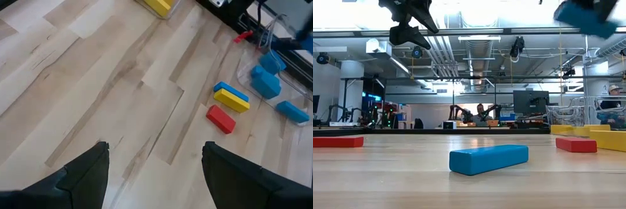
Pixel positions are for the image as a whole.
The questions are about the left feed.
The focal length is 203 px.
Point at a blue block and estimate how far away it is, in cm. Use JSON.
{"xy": [230, 89], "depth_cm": 43.9}
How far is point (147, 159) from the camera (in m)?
0.349
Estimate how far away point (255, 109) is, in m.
0.481
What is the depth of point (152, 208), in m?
0.324
